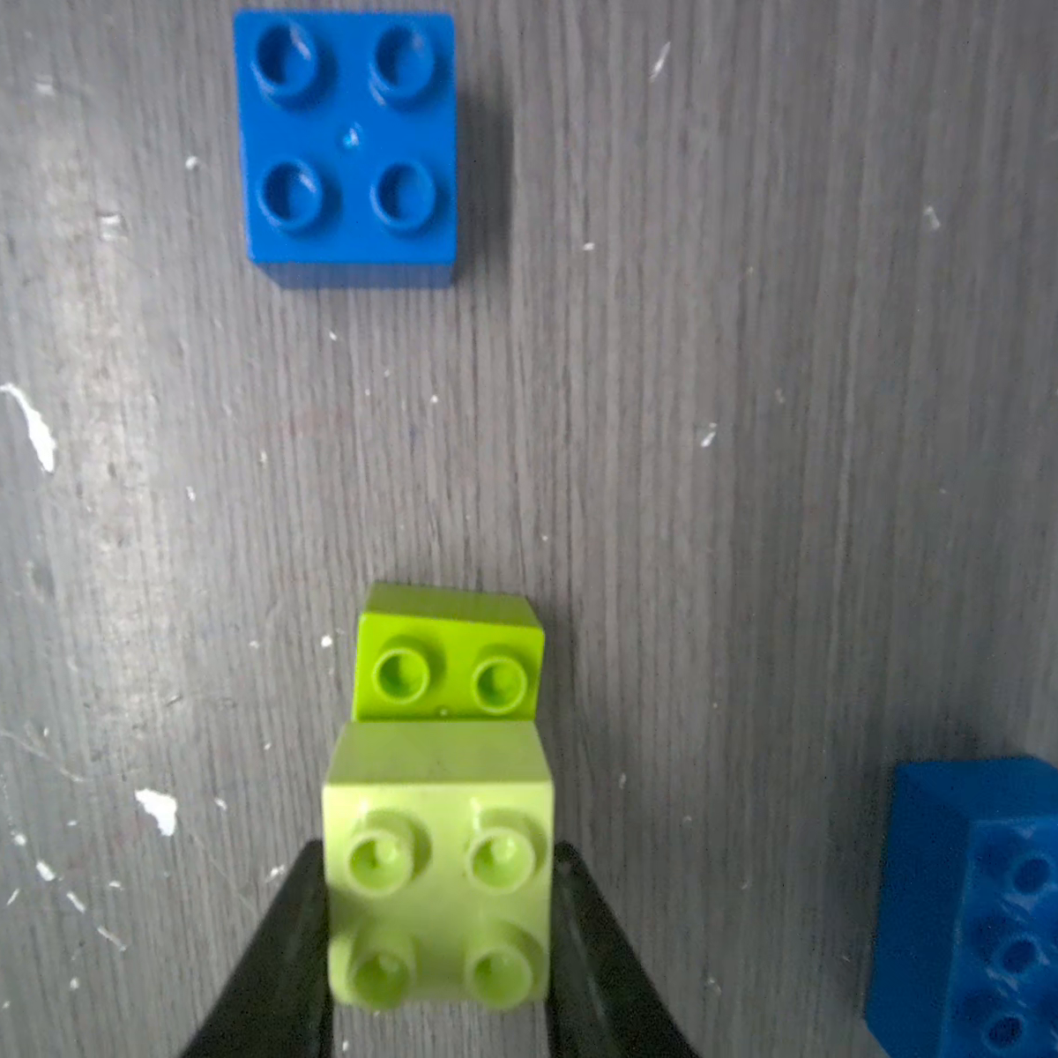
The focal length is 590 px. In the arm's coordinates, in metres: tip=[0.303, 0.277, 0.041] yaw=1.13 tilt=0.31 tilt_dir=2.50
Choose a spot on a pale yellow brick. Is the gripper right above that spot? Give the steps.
Pale yellow brick: at (435, 778)
Going straight down, the gripper lands at: (462, 871)
Gap right in the image ≈ -0.004 m
Gap up in the image ≈ 0.021 m
Image right, in the arm's axes = (cos(yaw), sin(yaw)) = (cos(1.13), sin(1.13)) = (0.427, 0.904)
Image up, in the arm's axes = (-sin(yaw), cos(yaw)) = (-0.904, 0.427)
Move = gap right * image right + gap up * image up = -0.004 * (0.427, 0.904) + 0.021 * (-0.904, 0.427) = (-0.021, 0.005) m
Target = tip + move = (0.303, 0.277) + (-0.021, 0.005) = (0.282, 0.282) m
Distance to move = sqrt((-0.021)^2 + 0.005^2) = 0.022 m
Lined up (within 0.02 m)? 0.022 >= 0.02, so no
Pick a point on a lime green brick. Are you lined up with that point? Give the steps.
Lime green brick: at (443, 659)
Going straight down, the gripper lands at: (462, 871)
Gap right in the image ≈ -0.003 m
Gap up in the image ≈ 0.030 m
Image right, in the arm's axes = (cos(yaw), sin(yaw)) = (cos(1.13), sin(1.13)) = (0.427, 0.904)
Image up, in the arm's axes = (-sin(yaw), cos(yaw)) = (-0.904, 0.427)
Move = gap right * image right + gap up * image up = -0.003 * (0.427, 0.904) + 0.030 * (-0.904, 0.427) = (-0.028, 0.010) m
Target = tip + move = (0.303, 0.277) + (-0.028, 0.010) = (0.275, 0.287) m
Distance to move = sqrt((-0.028)^2 + 0.010^2) = 0.030 m
Lined up (within 0.02 m)? 0.030 >= 0.02, so no
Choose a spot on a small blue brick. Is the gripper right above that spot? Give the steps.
Small blue brick: at (351, 138)
Going straight down, the gripper lands at: (462, 871)
Gap right in the image ≈ -0.016 m
Gap up in the image ≈ 0.104 m
Image right, in the arm's axes = (cos(yaw), sin(yaw)) = (cos(1.13), sin(1.13)) = (0.427, 0.904)
Image up, in the arm's axes = (-sin(yaw), cos(yaw)) = (-0.904, 0.427)
Move = gap right * image right + gap up * image up = -0.016 * (0.427, 0.904) + 0.104 * (-0.904, 0.427) = (-0.101, 0.030) m
Target = tip + move = (0.303, 0.277) + (-0.101, 0.030) = (0.202, 0.307) m
Distance to move = sqrt((-0.101)^2 + 0.030^2) = 0.105 m
Lined up (within 0.02 m)? 0.105 >= 0.02, so no
